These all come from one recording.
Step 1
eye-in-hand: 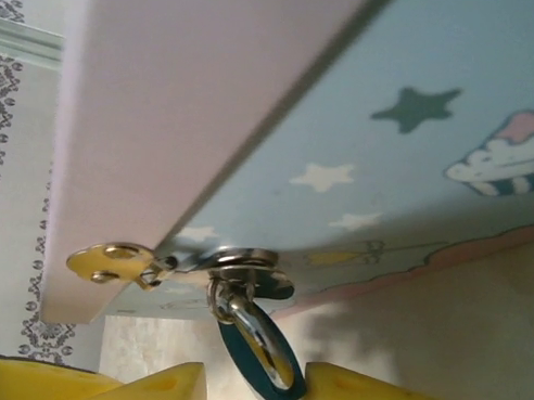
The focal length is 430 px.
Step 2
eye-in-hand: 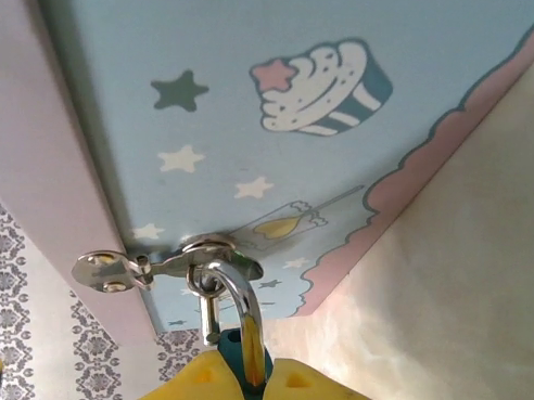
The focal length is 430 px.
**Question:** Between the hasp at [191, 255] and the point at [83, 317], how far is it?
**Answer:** 0.680 m

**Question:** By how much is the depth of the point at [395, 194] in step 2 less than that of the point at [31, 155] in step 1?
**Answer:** 0.547 m

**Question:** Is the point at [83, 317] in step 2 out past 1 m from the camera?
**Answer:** No

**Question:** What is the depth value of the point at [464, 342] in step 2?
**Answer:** 0.077 m

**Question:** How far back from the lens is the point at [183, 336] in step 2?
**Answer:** 0.704 m

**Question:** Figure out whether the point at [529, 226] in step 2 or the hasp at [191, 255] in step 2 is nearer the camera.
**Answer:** The point at [529, 226] in step 2

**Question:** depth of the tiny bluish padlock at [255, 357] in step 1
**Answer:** 0.085 m

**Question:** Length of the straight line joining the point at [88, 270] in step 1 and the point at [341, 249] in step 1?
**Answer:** 0.045 m

